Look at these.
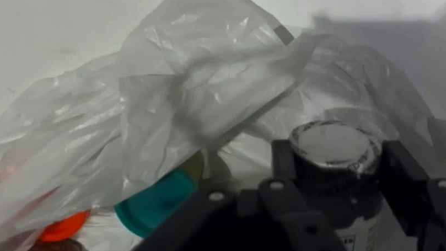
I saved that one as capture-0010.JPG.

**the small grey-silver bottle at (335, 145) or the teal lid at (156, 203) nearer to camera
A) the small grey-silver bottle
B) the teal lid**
A

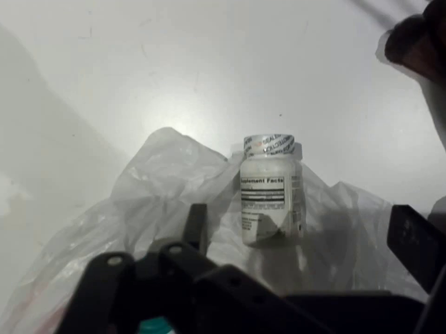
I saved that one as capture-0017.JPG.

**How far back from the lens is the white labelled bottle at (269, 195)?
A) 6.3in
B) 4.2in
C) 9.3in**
C

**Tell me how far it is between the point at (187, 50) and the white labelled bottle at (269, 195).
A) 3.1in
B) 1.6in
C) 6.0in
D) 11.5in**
C

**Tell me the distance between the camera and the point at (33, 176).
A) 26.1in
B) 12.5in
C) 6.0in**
B

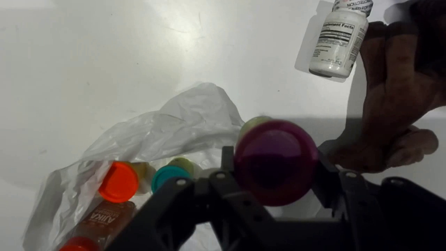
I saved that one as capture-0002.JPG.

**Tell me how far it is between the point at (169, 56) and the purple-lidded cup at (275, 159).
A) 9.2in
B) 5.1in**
A

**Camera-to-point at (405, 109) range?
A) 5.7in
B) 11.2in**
B

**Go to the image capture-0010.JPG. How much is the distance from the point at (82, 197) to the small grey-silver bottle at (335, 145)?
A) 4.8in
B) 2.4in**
A

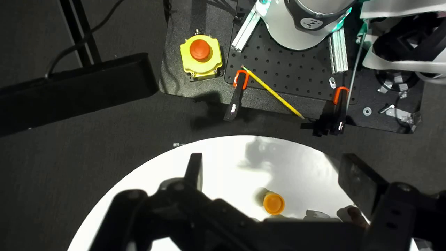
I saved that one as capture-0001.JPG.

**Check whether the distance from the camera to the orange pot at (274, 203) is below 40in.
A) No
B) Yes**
B

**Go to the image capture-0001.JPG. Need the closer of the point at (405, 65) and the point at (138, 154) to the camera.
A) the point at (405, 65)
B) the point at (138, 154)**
A

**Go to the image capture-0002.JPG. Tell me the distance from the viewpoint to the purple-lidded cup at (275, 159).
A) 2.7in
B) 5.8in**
B

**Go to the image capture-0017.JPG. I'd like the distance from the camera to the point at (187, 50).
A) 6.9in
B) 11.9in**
B

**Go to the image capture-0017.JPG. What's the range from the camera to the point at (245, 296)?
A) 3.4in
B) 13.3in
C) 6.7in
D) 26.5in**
A

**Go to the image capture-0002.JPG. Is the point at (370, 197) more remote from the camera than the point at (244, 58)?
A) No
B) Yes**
A

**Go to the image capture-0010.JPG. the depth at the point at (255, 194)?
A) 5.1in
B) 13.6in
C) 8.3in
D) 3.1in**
A

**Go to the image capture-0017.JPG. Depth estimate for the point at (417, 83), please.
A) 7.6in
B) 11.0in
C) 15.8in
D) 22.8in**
B

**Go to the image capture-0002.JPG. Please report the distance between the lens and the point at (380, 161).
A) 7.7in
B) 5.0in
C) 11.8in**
C

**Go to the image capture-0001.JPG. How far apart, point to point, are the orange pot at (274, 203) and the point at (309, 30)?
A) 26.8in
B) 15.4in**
B

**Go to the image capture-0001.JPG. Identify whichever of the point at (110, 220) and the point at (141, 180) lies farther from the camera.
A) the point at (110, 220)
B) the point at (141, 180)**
B

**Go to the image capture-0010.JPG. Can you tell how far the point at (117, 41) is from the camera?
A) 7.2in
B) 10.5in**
B

